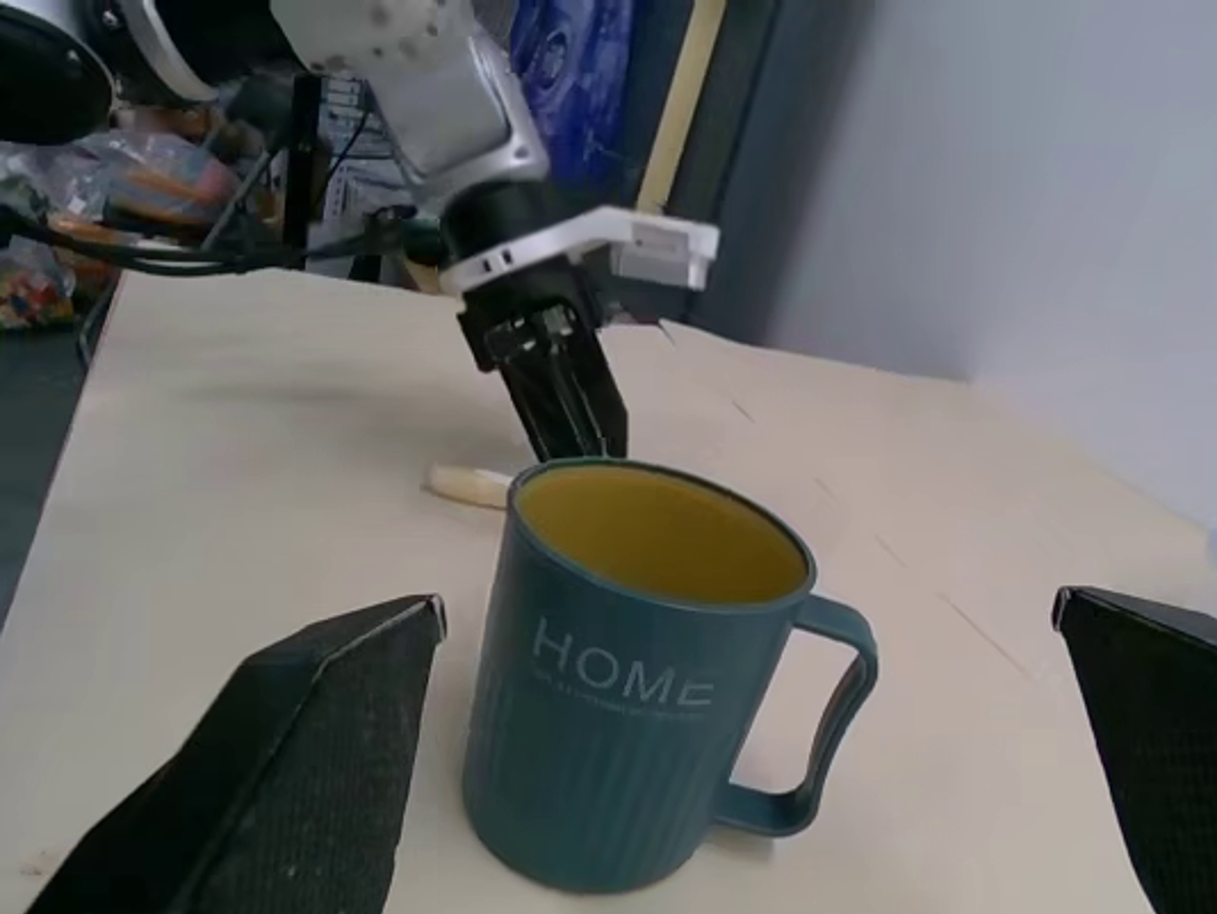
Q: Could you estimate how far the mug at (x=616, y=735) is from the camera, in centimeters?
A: Roughly 20.1 cm
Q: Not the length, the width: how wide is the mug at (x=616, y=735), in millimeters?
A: Roughly 96 mm
